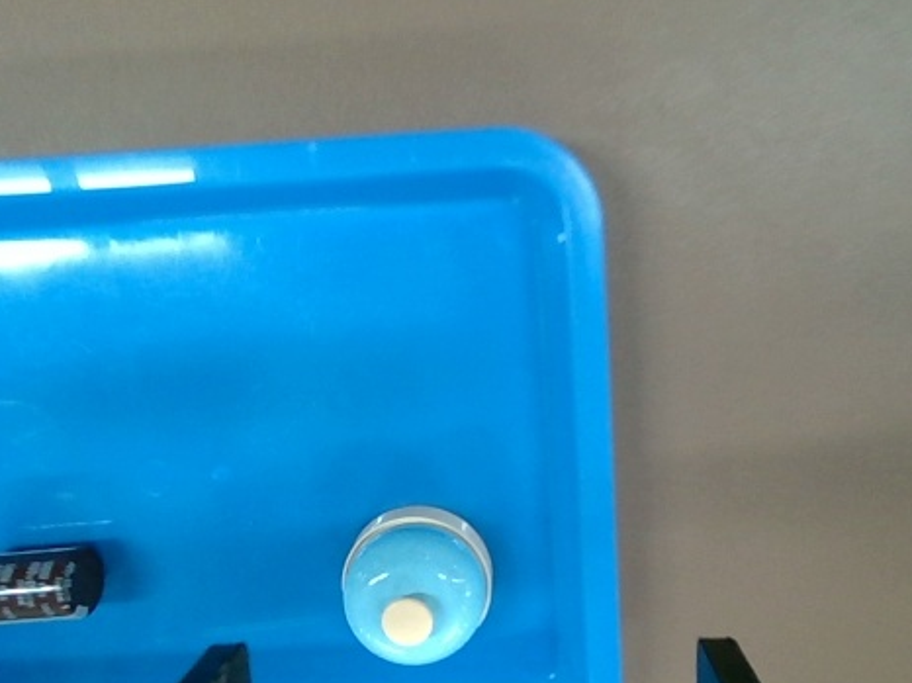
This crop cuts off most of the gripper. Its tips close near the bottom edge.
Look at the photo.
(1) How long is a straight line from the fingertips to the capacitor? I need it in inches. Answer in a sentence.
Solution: The capacitor is located 9.4 in from the end effector's fingertips.
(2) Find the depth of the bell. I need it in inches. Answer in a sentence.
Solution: The photo places the bell at a depth of 11.8 in.
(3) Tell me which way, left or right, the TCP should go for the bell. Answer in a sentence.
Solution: In this image, the bell sits on the gripper's left.
